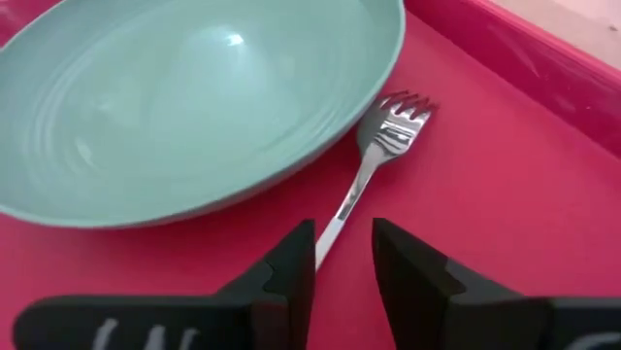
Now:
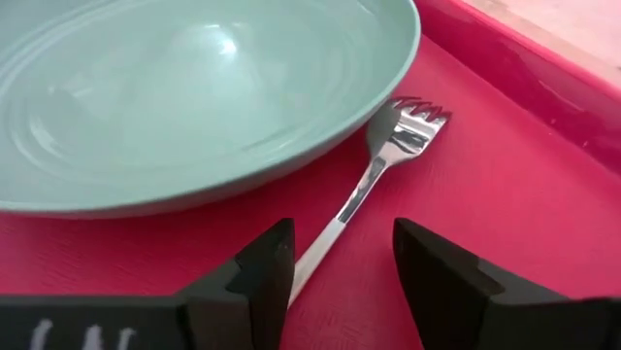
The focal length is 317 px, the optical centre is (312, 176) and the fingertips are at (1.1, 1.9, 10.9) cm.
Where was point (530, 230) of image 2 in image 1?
[517, 223]
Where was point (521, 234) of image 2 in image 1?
[510, 227]
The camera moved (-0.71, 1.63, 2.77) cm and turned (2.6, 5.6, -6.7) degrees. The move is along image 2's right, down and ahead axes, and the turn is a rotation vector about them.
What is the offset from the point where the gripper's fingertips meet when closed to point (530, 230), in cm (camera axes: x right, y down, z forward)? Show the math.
Same point in image 1: (517, 223)
Lens distortion: small
Corrected for the turn = (517, 223) rotated by (-2.6, -5.6, 6.7) degrees = (470, 256)
Parallax in x = 470 - 530 = -60 px
Pixels from centre = 470 - 312 = 158 px
Depth = (focal length * move right - pixels from centre * move ahead) / parallax = (317 * (-0.71) - 158 * 2.77) / (-60) = (-225.07 - 437.66) / (-60) = -662.73 / (-60) = 11.0 cm
Right of the camera = (x - centre x) * depth / focal length = (530 - 312) * 11.0 / 317 = 7.6 cm
Down from the camera = (y - centre y) * depth / focal length = (230 - 176) * 11.0 / 317 = 1.9 cm
From the fingertips = (right, down, depth) - fingertips = (7.6, 1.9, 11.0) - (1.1, 1.9, 10.9) = (6.5, 0.0, 0.1) cm
Is that point where the fingertips would close? no
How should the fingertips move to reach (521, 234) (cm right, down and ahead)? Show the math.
Same point in image 1: (510, 227)
Lens distortion: small
Corrected for the turn = (510, 227) rotated by (-2.6, -5.6, 6.7) degrees = (463, 259)
Parallax in x = 463 - 521 = -58 px
Pixels from centre = 463 - 312 = 151 px
Depth = (focal length * move right - pixels from centre * move ahead) / parallax = (317 * (-0.71) - 151 * 2.77) / (-58) = (-225.07 - 418.27) / (-58) = -643.34 / (-58) = 11.1 cm
Right of the camera = (x - centre x) * depth / focal length = (521 - 312) * 11.1 / 317 = 7.3 cm
Down from the camera = (y - centre y) * depth / focal length = (234 - 176) * 11.1 / 317 = 2.0 cm
From the fingertips = (right, down, depth) - fingertips = (7.3, 2.0, 11.1) - (1.1, 1.9, 10.9) = (6.2, 0.1, 0.2) cm
Is that point where the fingertips would close? no
